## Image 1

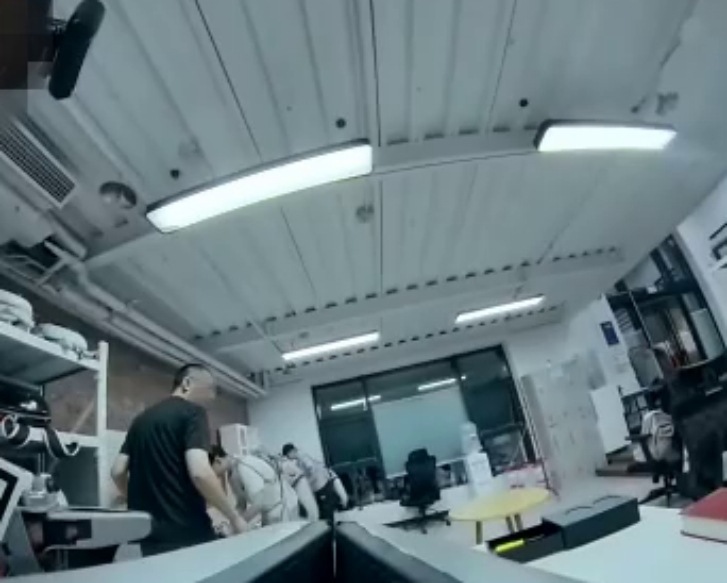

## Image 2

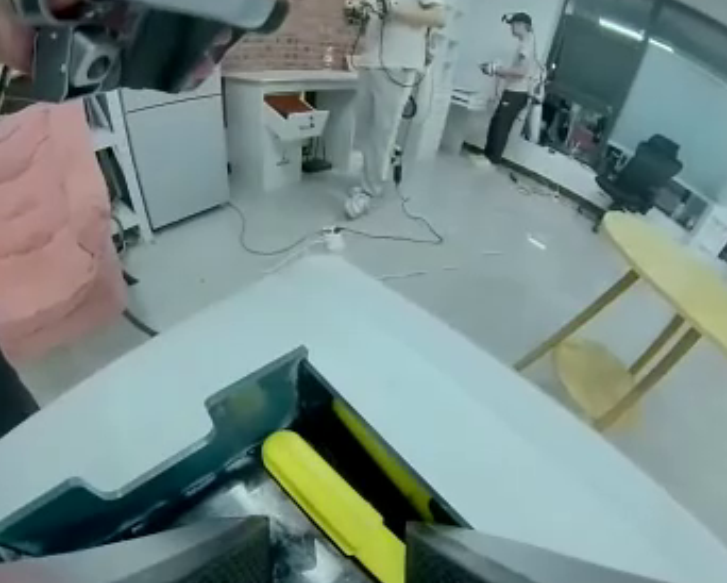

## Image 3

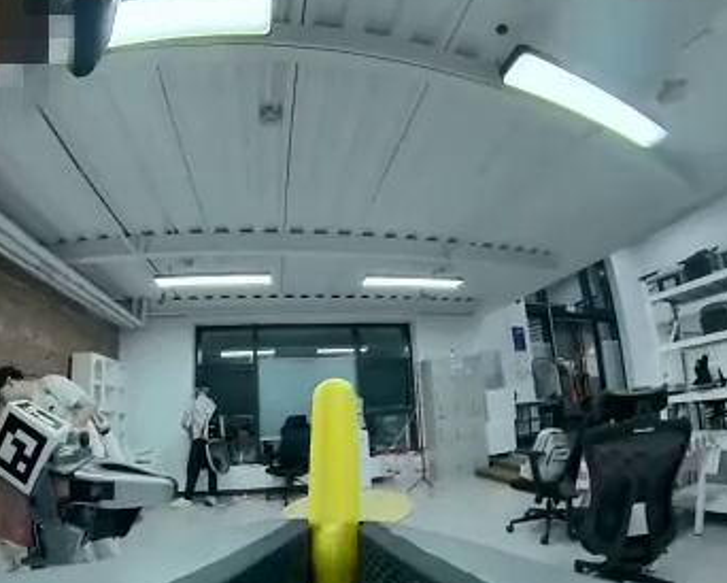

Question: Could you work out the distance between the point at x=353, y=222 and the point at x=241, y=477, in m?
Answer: About 3.67 m.

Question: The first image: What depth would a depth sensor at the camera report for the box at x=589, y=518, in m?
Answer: About 0.61 m.

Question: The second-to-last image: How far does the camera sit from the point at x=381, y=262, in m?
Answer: About 1.76 m.

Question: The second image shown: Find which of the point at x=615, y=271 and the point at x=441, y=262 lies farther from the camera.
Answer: The point at x=615, y=271.

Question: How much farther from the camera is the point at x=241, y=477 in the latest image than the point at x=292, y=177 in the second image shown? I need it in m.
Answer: 1.37 m.

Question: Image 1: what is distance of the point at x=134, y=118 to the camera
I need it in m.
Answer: About 1.45 m.

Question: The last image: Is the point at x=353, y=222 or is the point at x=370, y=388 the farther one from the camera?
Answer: The point at x=370, y=388.

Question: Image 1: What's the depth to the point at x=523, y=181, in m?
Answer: About 2.62 m.

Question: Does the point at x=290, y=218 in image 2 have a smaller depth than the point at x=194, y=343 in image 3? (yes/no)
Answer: Yes.

